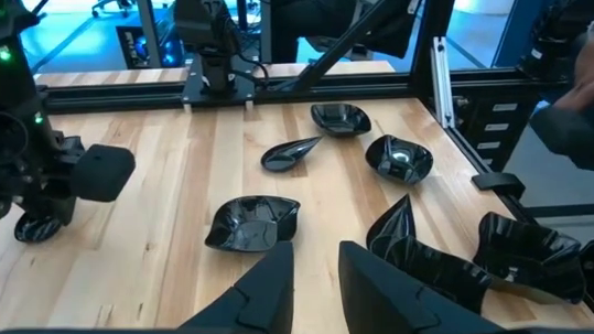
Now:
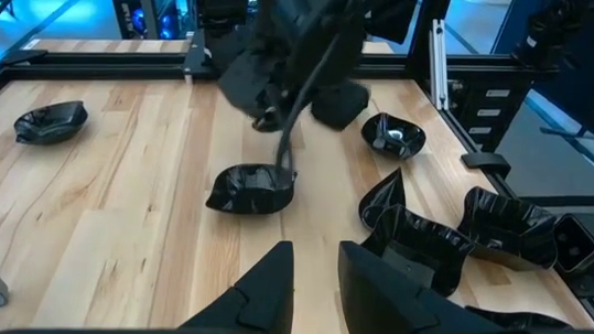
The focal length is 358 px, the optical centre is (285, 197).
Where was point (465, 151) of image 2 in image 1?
[476, 172]
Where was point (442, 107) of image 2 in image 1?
[448, 125]
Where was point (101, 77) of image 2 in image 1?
[100, 110]
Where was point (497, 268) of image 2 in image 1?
[520, 302]
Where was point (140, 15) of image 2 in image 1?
[143, 43]
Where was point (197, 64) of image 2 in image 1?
[196, 92]
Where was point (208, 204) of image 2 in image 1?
[208, 241]
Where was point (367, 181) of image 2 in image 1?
[374, 209]
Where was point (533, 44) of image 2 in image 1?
[539, 56]
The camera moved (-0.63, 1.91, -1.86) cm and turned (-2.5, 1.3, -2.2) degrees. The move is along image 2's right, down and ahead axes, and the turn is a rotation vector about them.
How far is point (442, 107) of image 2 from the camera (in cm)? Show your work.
In image 1: (448, 125)
Lens distortion: small
Corrected for the turn = (448, 125) rotated by (2.5, -1.3, 2.2) degrees = (443, 116)
Shift in y = 116 - 107 = 9 px, too small to triangulate
Depth by eye ≈ 59.3 cm
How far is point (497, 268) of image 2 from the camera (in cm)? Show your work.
In image 1: (520, 302)
Lens distortion: small
Corrected for the turn = (520, 302) rotated by (2.5, -1.3, 2.2) degrees = (502, 292)
Shift in y = 292 - 268 = 24 px
Pixels from centre = 292 - 197 = 95 px
Depth = (focal length × move down - pixels from centre × move ahead) / shift = (358 × 1.91 - 95 × (-1.86)) / 24 = (683.78 - (-176.7)) / 24 = 860.48 / 24 = 35.9 cm
